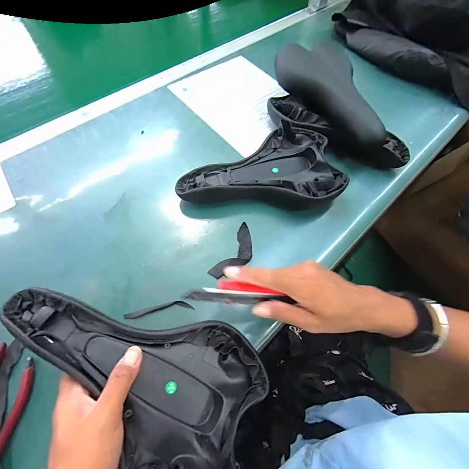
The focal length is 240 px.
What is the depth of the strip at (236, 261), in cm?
35.6
